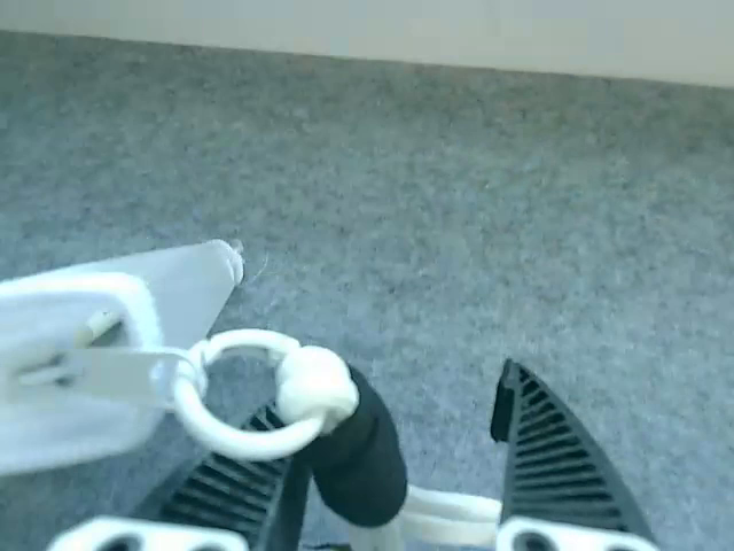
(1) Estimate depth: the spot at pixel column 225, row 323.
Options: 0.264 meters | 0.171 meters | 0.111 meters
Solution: 0.264 meters
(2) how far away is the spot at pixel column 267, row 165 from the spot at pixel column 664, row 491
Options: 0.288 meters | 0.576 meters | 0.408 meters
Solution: 0.288 meters
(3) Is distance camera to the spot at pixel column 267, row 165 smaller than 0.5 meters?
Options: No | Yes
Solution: Yes
